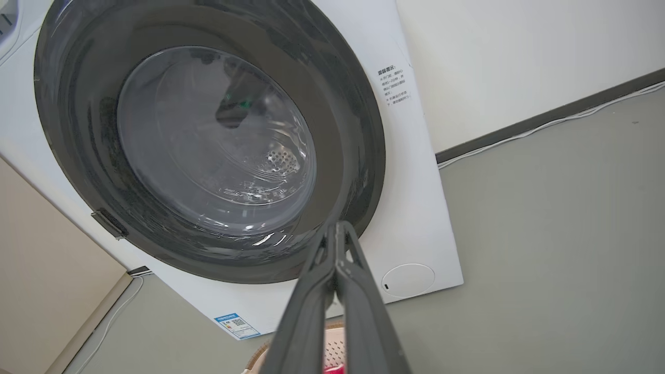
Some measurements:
What's the as-the-crow-flies distance from the surface at (528, 106) to the surface at (390, 302)? Give it in m. Leave out the unit.
0.886
Could you estimate how far the surface at (234, 258) is from the camera? Give it in m. Leave out the unit.
0.477
What is the distance between the camera and the surface at (390, 302)? Give it in m. Leave out the unit.
0.613
I want to know how far the surface at (409, 335) is from the camera. Give it in m. Leave out the unit.
0.543
